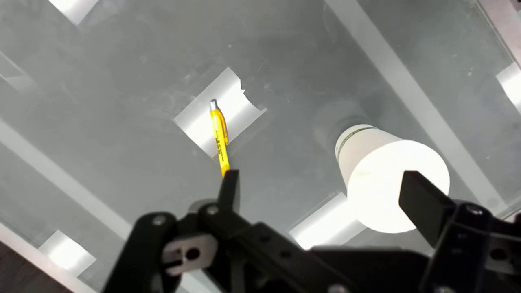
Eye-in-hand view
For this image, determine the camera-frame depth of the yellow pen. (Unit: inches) About 14 inches
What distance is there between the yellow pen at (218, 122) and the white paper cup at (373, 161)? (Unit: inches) About 7 inches
